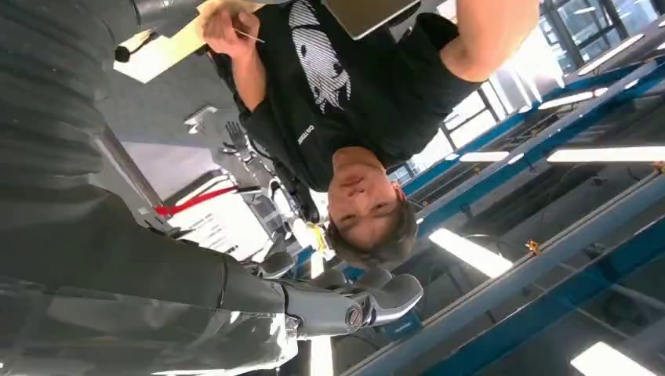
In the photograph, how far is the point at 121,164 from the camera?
5.442 ft

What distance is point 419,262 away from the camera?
3072 millimetres

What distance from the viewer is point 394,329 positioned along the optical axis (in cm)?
234.4
